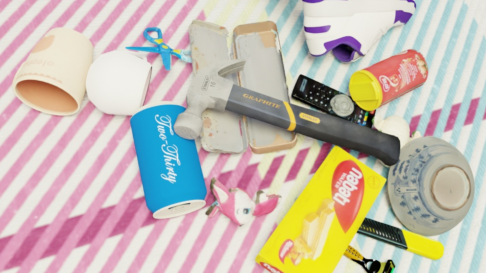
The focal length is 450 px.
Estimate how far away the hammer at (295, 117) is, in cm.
63.4
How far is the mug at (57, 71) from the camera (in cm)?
63.1
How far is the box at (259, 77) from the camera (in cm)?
68.6
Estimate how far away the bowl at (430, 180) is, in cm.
66.6
